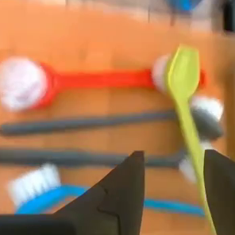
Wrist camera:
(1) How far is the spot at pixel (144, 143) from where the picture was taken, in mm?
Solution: 251 mm.
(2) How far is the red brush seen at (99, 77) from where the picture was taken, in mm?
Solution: 240 mm.
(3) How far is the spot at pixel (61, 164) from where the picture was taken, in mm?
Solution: 225 mm.
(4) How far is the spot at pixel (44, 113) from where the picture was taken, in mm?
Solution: 240 mm.
